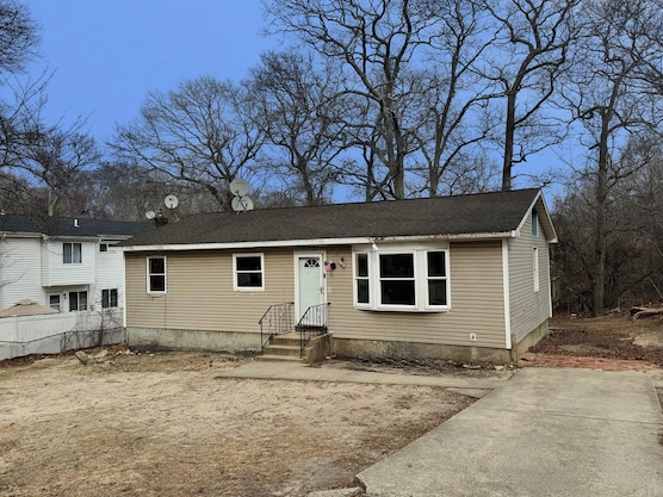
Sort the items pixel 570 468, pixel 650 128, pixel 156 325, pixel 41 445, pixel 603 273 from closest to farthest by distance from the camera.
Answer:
1. pixel 570 468
2. pixel 41 445
3. pixel 156 325
4. pixel 650 128
5. pixel 603 273

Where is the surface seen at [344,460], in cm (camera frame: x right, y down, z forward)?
(13, 215, 538)

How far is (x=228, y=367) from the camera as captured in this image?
1173cm

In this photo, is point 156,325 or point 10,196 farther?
point 156,325

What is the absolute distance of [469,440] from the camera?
5.68m

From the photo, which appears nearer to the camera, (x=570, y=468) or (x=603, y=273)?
(x=570, y=468)

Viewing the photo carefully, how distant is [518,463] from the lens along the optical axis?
4.94 meters

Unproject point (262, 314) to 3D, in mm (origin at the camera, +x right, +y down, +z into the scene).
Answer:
(-1722, 1649, 13374)

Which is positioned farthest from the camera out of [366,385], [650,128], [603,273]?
[603,273]

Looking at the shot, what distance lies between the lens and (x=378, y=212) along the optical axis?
544 inches

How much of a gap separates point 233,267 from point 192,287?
4.80ft

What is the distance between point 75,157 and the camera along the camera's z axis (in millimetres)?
12973

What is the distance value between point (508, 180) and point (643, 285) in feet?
25.5

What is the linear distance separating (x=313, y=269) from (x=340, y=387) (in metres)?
4.25

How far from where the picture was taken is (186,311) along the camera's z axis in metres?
14.5

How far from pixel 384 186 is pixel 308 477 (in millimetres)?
23194

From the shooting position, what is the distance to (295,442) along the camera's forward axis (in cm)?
608

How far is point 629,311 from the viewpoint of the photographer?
20.9 metres

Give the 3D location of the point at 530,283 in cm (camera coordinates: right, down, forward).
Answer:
(488, 85, 1286)

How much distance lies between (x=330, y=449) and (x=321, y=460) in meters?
0.36

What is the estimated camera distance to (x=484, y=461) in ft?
16.3

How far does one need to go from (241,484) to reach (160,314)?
35.5ft
